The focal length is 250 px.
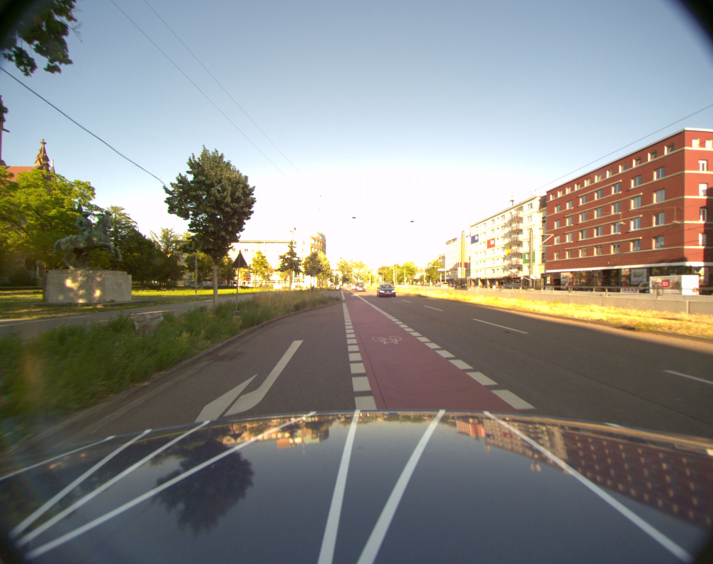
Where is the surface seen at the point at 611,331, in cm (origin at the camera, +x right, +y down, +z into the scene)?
(772, 141, 764)

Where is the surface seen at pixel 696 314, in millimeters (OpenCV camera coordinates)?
(12487, 1075, 9225)

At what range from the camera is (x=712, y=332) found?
7.27 m

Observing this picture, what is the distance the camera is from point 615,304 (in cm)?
1198

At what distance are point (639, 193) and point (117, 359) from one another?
183 ft

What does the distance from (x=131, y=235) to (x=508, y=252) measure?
83.0 meters

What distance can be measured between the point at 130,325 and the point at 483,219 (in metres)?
84.2

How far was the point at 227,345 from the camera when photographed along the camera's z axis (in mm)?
6508

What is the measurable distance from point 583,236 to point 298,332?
55819 millimetres

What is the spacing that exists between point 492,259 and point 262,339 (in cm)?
7653

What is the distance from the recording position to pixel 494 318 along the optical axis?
35.5 ft

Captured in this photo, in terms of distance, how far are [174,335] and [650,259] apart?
53055mm

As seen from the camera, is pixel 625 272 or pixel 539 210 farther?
pixel 539 210

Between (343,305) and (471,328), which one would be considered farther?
(343,305)

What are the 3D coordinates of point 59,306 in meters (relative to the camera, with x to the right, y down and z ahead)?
(-14.58, 1.05, 12.25)

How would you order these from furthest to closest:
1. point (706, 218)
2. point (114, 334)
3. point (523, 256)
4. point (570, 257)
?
point (523, 256) → point (570, 257) → point (706, 218) → point (114, 334)

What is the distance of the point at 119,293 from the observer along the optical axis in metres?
13.9

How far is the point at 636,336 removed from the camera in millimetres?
6934

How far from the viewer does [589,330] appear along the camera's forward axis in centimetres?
802

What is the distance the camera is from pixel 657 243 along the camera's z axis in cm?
3368

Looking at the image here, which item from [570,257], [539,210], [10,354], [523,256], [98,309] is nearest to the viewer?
[10,354]

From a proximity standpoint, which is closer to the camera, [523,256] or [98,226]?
[98,226]

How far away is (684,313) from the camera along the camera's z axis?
9.57 metres
